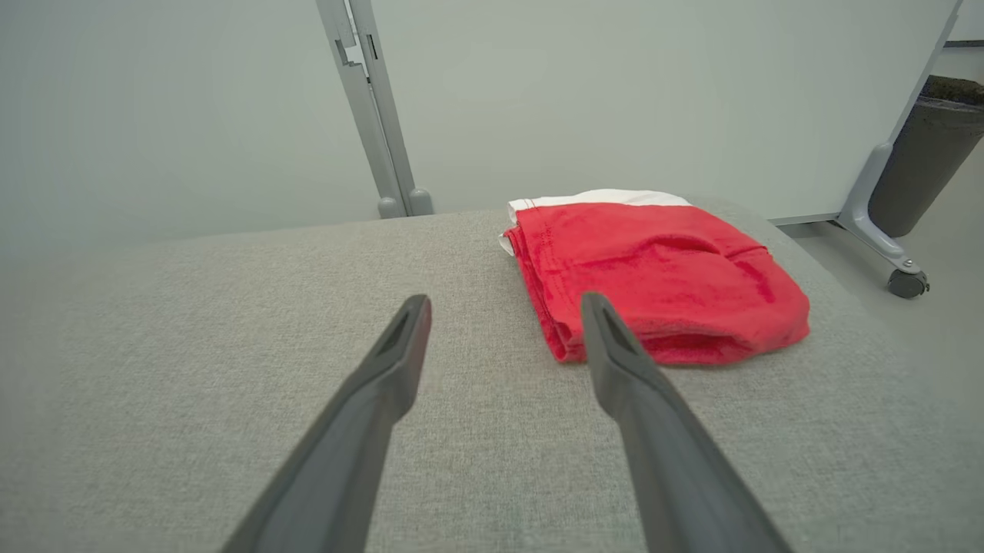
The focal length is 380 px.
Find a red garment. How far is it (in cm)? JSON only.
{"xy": [712, 306], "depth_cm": 21.6}
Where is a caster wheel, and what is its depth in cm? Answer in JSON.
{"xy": [907, 285], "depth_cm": 71.0}
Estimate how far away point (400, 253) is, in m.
0.334
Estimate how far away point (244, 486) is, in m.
0.184
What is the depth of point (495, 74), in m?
0.595
